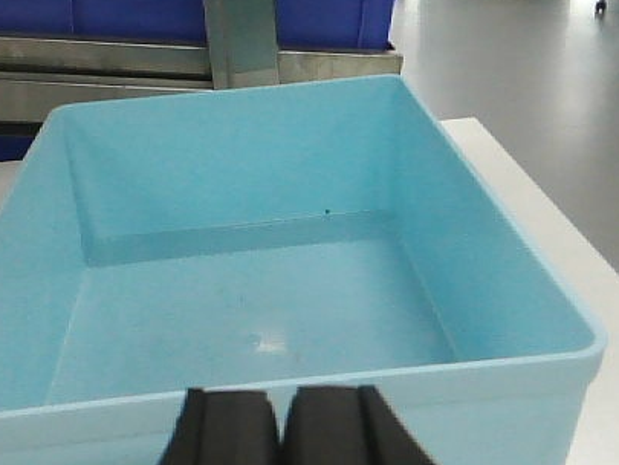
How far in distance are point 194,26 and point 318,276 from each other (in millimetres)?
353

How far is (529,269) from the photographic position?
303mm

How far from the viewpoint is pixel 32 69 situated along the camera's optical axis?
0.695m

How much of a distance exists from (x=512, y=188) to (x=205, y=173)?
9.02 inches

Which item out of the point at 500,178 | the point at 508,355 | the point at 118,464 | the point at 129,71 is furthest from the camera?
the point at 129,71

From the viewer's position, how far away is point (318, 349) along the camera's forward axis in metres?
0.418

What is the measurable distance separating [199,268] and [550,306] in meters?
0.264

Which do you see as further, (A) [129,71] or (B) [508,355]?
(A) [129,71]

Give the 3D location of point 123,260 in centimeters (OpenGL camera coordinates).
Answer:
(-12.7, -1.9, -50.7)

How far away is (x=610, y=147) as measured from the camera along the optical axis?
231.3 cm

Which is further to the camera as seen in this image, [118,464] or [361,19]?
[361,19]

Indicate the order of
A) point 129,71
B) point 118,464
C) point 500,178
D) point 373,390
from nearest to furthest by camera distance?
point 373,390 < point 118,464 < point 500,178 < point 129,71

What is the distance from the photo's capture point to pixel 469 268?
0.376 m

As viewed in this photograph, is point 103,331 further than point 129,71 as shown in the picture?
No

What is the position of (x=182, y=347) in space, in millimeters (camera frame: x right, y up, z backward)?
(-72, -66, -424)

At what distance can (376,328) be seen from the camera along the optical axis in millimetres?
433

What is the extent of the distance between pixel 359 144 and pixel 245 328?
161 mm

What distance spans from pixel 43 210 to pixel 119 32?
1.137 feet

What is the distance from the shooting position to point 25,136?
0.701 m

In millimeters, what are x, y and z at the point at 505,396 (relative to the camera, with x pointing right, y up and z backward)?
(64, -54, -251)

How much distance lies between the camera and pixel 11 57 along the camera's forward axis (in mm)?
689

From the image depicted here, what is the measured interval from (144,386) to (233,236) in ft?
0.509

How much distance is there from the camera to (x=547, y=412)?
0.258 m
